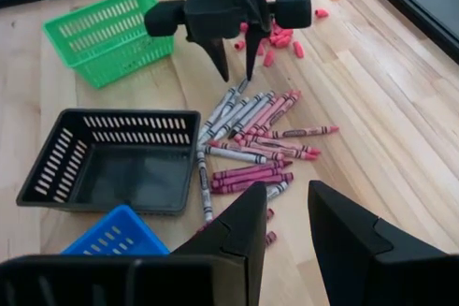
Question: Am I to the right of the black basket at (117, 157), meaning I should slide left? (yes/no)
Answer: Yes.

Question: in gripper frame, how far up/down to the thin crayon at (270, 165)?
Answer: Down by 9.3cm.

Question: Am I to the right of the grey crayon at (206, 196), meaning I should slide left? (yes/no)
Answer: Yes.

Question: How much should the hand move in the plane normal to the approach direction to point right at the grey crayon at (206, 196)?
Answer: Left by 7.1cm and down by 11.4cm.

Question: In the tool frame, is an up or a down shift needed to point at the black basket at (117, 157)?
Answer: Down.

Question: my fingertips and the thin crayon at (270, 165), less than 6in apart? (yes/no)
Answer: No.

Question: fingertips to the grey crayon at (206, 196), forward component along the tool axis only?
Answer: Roughly 18.5cm.

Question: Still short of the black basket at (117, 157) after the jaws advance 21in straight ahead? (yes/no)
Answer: No.

